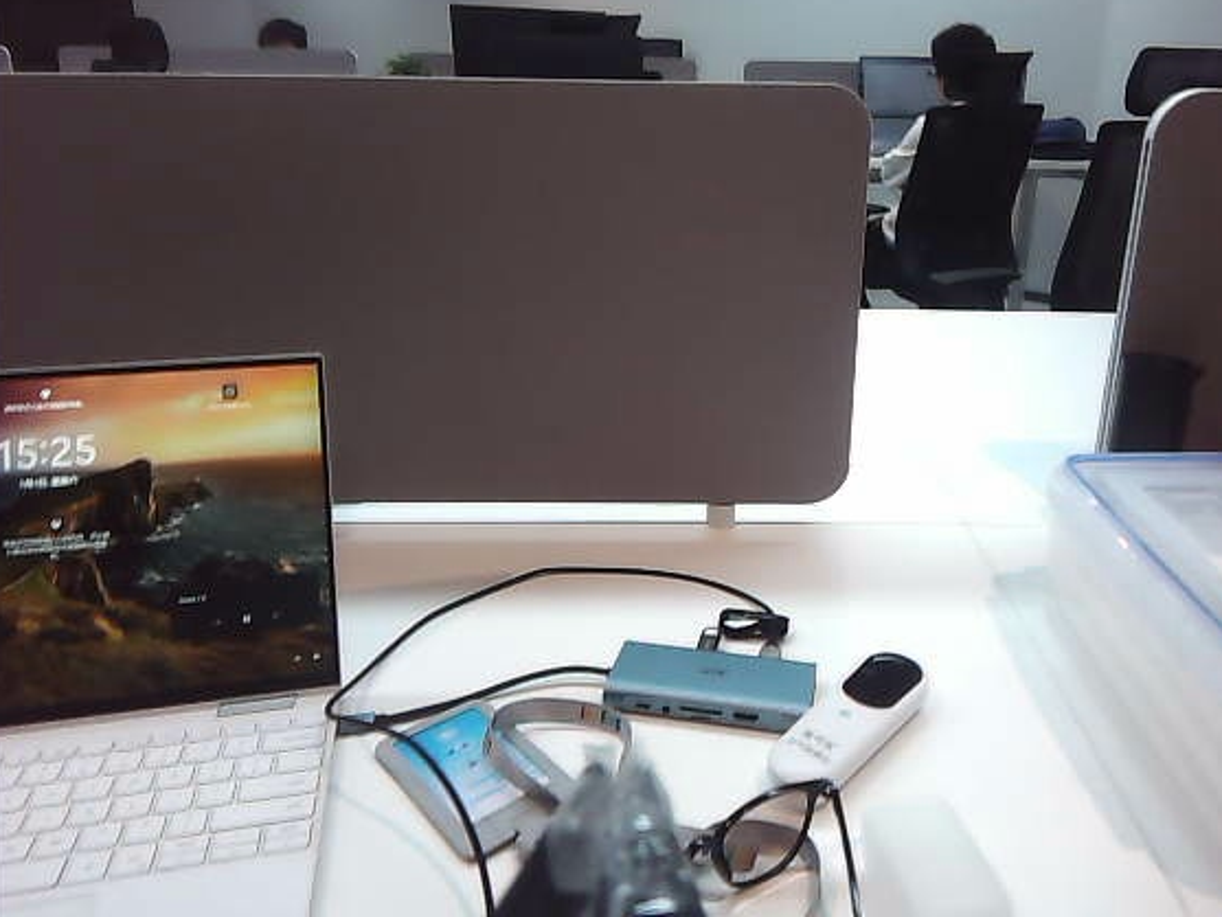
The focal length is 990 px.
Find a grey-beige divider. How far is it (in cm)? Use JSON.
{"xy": [431, 284], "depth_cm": 72.5}
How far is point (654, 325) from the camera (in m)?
0.74
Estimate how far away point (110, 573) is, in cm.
55.9
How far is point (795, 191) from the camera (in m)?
0.71
